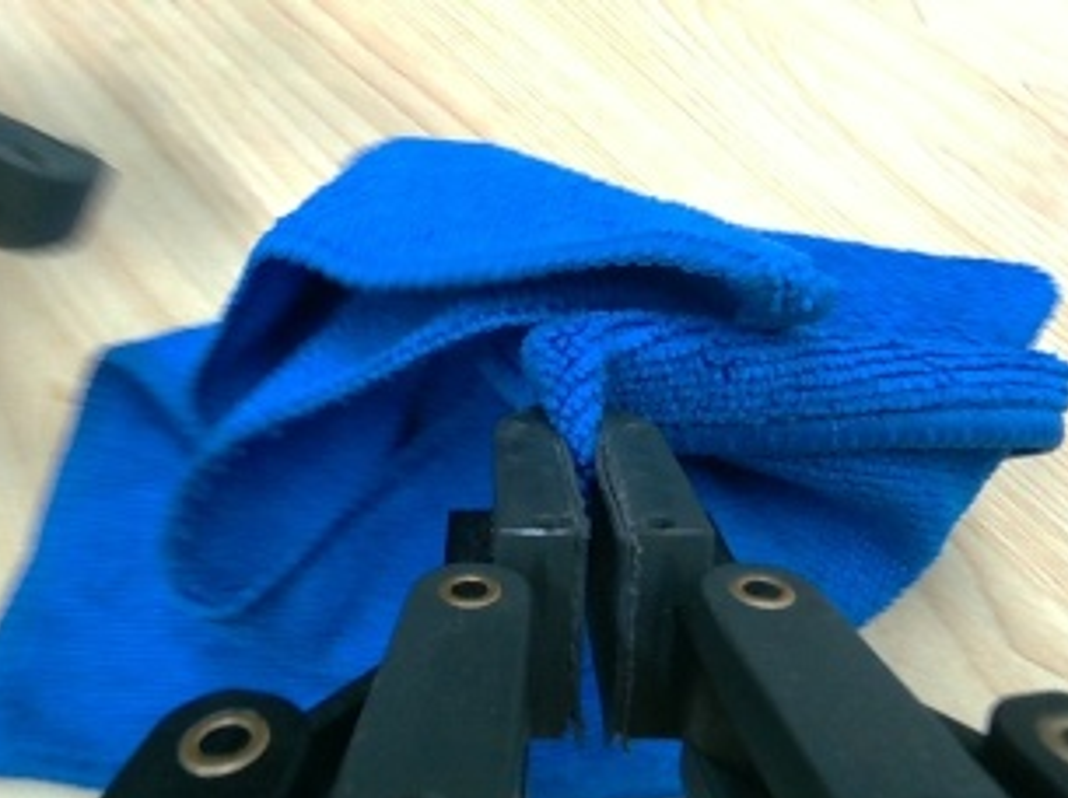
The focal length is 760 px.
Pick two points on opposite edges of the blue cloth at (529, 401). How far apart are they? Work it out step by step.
Real size: about 19.6 cm
Endpoints: (52, 503), (1052, 291)
Apparent size = sqrt((1052 - 52)^2 + (503 - 291)^2) = 1022 px
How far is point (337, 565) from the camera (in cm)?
14.5
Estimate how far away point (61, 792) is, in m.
0.122
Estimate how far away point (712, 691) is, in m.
0.068
